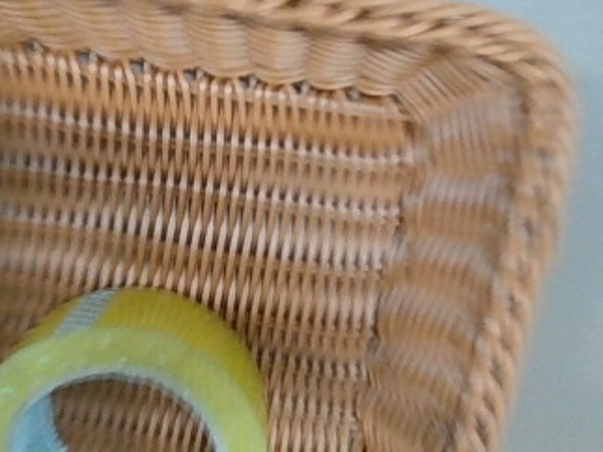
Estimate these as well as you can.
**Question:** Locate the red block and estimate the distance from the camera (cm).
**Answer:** I'd need a view that shows the red block, and this one doesn't.

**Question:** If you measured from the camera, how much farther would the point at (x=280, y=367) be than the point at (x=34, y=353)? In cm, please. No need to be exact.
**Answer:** 5 cm

